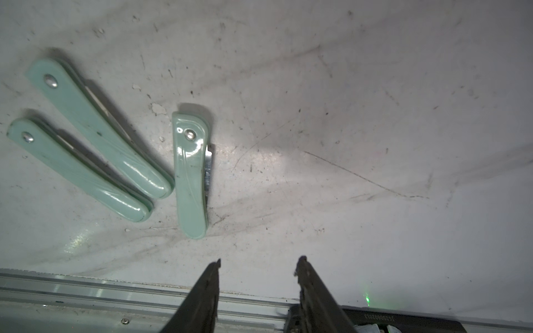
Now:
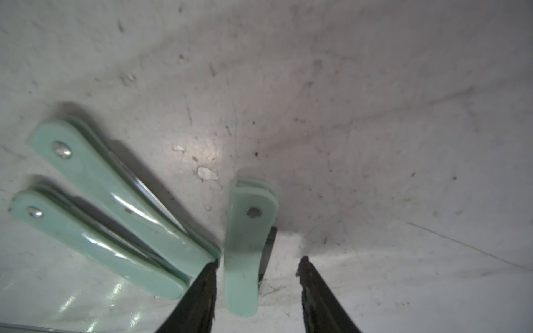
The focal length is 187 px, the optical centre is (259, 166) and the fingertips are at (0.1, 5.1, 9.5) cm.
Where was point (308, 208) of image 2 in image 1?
[234, 139]
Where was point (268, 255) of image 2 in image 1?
[209, 180]
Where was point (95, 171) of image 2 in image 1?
[75, 99]
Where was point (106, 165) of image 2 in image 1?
[83, 96]
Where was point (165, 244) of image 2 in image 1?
[129, 167]
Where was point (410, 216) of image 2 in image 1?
[306, 146]
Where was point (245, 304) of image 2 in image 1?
[194, 225]
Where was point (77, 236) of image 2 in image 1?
[61, 161]
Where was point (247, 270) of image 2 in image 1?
[192, 189]
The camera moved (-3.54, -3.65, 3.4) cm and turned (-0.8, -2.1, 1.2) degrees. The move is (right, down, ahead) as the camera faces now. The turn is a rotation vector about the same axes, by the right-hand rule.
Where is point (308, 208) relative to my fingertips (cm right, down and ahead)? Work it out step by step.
Match in image 1: (234, 139)
Lens distortion: small
Without the rotation = (234, 139) rotated by (0.8, 2.1, -1.2) degrees = (240, 137)
Parallax in y = 137 - 208 = -71 px
Pixels from centre = 137 - 166 = -29 px
Depth = (focal length × move down - pixels from centre × move ahead) / parallax = (187 × (-3.65) - (-29) × 3.4) / (-71) = (-682.55 - (-98.6)) / (-71) = -583.95 / (-71) = 8.2 cm
Right of the camera ≈ 2.1 cm
Down from the camera ≈ 1.7 cm
From the fingertips = (right, down, depth) - fingertips = (2.1, 1.7, 8.2) - (0.1, 5.1, 9.5) = (2.0, -3.4, -1.3) cm
Would closing now pinch that exact spot? no
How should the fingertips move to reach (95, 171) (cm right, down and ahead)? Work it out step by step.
Match in image 1: (75, 99)
Lens distortion: small, but non-square pixels can throw off triangulation
Depth ≈ 7.6 cm
Right of the camera = (x - centre x) × depth / focal length = (95 - 259) × 7.6 / 187 = -6.7 cm
Down from the camera = (y - centre y) × depth / focal length = (171 - 166) × 7.6 / 187 = 0.2 cm
From the fingertips = (right, down, depth) - fingertips = (-6.7, 0.2, 7.6) - (0.1, 5.1, 9.5) = (-6.8, -4.9, -1.9) cm
Would closing now pinch that exact spot? no
